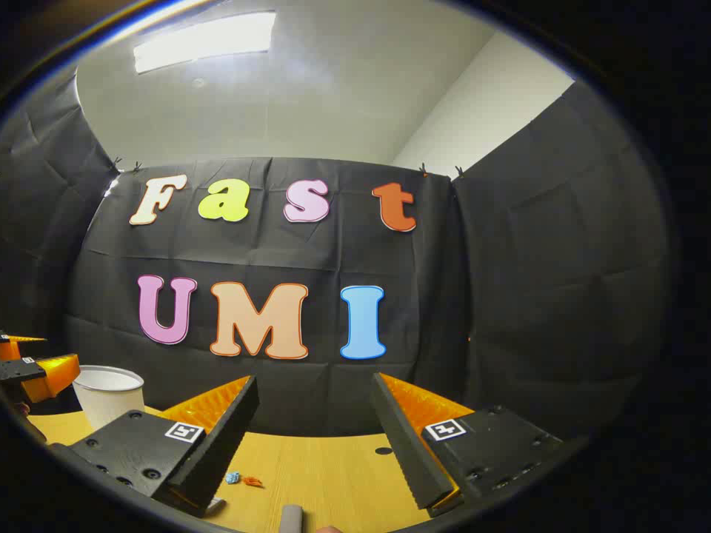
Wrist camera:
- Tell me how far into the scene pixel (121,308) sits, measured from the camera. Roughly is fine.
- 23 inches
- If you stretched a string from pixel (346,250) straight to pixel (285,428), how long would it be? Roughly is fine.
- 32 inches
- How far is it from pixel (121,308) over to pixel (213,373)? Roughly is fine.
- 20 inches
- How far from the camera would you say pixel (382,249) is? Roughly is fine.
- 39 inches
